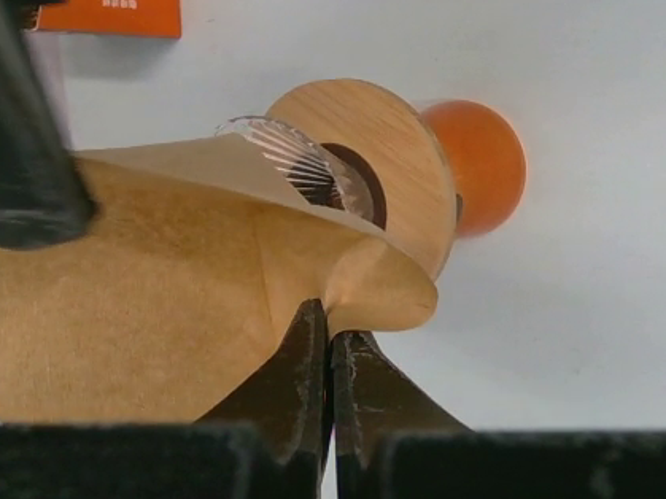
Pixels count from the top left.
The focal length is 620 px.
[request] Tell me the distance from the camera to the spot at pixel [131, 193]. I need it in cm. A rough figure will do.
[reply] 14 cm
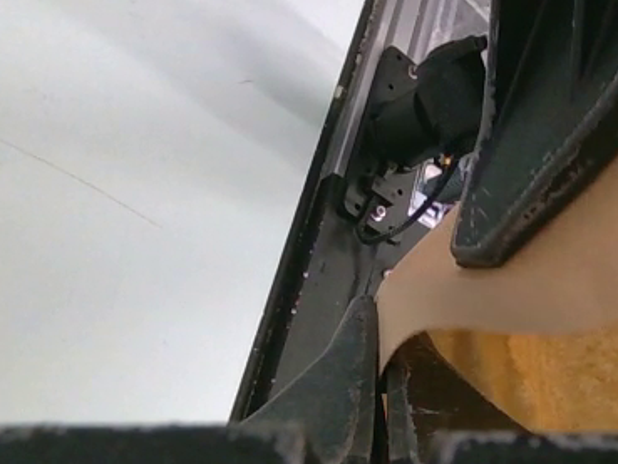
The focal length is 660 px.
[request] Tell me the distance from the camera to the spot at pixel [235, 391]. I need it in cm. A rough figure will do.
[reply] 47 cm
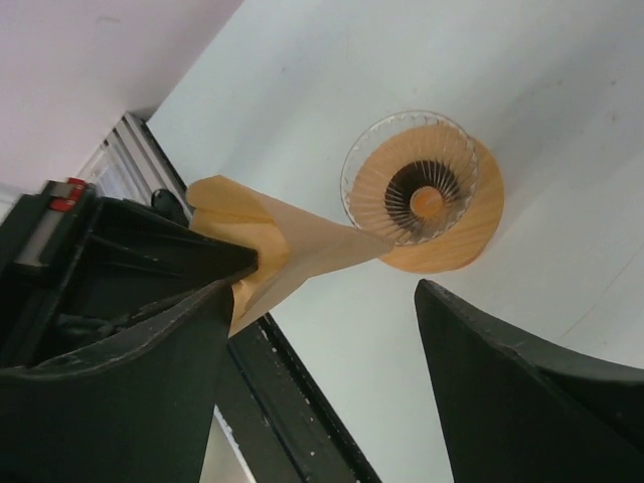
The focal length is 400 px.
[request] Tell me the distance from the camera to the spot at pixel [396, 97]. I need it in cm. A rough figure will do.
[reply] 49 cm
